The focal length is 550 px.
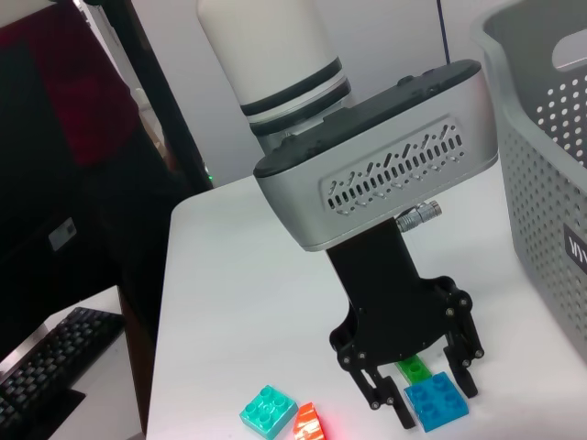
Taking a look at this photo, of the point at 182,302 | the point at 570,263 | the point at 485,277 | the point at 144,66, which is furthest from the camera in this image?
the point at 144,66

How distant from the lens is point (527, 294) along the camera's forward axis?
0.421 metres

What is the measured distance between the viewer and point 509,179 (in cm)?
39.0

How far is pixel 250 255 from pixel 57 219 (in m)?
0.376

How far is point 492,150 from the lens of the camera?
251 millimetres

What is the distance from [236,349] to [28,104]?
486 millimetres

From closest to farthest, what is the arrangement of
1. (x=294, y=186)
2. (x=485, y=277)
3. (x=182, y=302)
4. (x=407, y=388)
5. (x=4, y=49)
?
(x=294, y=186)
(x=407, y=388)
(x=485, y=277)
(x=182, y=302)
(x=4, y=49)

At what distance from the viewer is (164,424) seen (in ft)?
1.407

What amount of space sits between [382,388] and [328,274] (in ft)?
0.594

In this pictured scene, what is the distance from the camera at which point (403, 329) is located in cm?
31.1

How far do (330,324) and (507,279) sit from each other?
145 mm

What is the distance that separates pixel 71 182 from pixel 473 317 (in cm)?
62.8

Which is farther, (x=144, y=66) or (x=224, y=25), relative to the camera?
(x=144, y=66)

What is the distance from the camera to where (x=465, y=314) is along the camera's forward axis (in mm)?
318

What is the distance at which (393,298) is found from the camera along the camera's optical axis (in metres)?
0.301

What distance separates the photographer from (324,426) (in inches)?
15.13

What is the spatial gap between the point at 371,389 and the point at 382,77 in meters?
0.543

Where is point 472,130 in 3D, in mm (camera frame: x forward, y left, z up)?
(242, -75, 40)

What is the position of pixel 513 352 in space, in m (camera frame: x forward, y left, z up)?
(0.385, -0.147, -0.089)

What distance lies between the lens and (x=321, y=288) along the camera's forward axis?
50.1 cm

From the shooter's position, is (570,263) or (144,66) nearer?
(570,263)

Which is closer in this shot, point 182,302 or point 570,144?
point 570,144

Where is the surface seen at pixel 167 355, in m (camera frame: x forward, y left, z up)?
(0.493, 0.116, -0.116)
